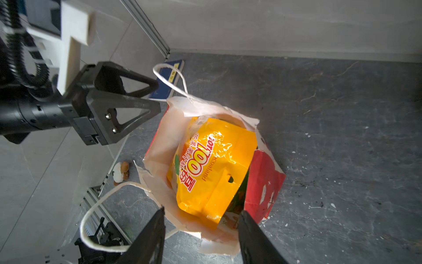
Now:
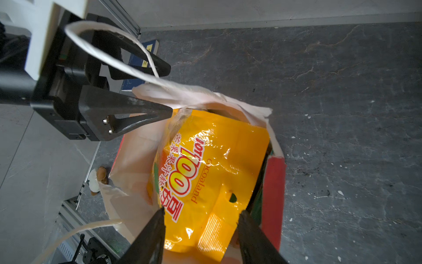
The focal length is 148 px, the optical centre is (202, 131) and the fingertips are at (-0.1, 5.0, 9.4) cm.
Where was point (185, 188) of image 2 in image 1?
[198, 171]
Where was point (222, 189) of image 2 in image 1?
[224, 173]
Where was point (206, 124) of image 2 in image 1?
[217, 127]
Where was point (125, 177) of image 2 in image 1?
[152, 164]
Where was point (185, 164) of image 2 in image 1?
[200, 155]
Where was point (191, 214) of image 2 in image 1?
[200, 188]
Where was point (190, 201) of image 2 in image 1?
[201, 179]
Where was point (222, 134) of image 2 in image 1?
[227, 135]
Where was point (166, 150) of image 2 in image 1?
[187, 144]
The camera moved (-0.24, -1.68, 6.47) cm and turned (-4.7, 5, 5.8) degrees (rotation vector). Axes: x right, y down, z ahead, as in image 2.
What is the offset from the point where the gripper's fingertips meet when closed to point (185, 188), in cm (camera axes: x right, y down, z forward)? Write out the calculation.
In image 1: (198, 171)
Lens distortion: small
Without the rotation = (198, 171) rotated by (4.7, -5, -5.8) degrees = (189, 159)
Parallax in y = 159 − 188 = -29 px
Pixels from centre = 159 − 131 = 28 px
Depth = (focal length × move down − pixels from centre × move ahead) ÷ parallax = (148 × (-1.68) − 28 × 6.47) ÷ (-29) = (-248.64 − 181.16) ÷ (-29) = -429.8 ÷ (-29) = 14.8 cm
Right of the camera ≈ -1.7 cm
Down from the camera ≈ 5.3 cm
Offset = (right, down, depth) − fingertips = (-1.7, 5.3, 14.8) − (-0.1, 5.0, 9.4) = (-1.6, 0.3, 5.4) cm
If I closed now, would that point be between the fingertips? no
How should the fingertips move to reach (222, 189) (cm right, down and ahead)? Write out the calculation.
In image 1: (224, 173)
Lens distortion: small
Without the rotation = (224, 173) rotated by (4.7, -5, -5.8) degrees = (214, 158)
Parallax in y = 158 − 189 = -31 px
Pixels from centre = 158 − 131 = 27 px
Depth = (focal length × move down − pixels from centre × move ahead) ÷ parallax = (148 × (-1.68) − 27 × 6.47) ÷ (-31) = (-248.64 − 174.69) ÷ (-31) = -423.33 ÷ (-31) = 13.7 cm
Right of the camera ≈ 1.9 cm
Down from the camera ≈ 5.0 cm
Offset = (right, down, depth) − fingertips = (1.9, 5.0, 13.7) − (-0.1, 5.0, 9.4) = (2.0, 0.0, 4.3) cm
If I closed now, would that point be between the fingertips? no
